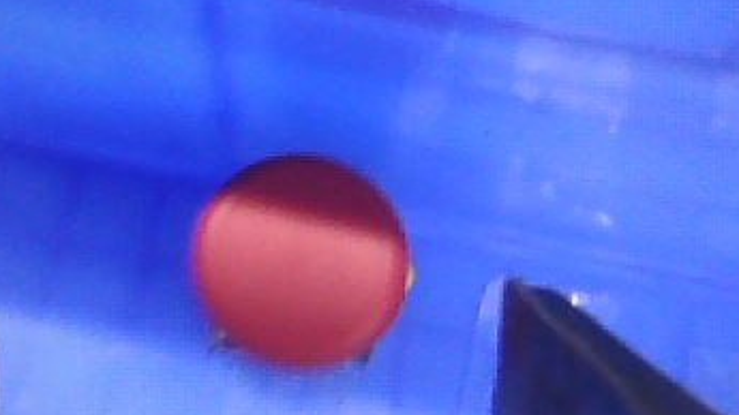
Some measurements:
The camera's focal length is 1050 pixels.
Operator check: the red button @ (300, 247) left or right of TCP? right
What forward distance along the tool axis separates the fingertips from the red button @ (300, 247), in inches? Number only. 2.4
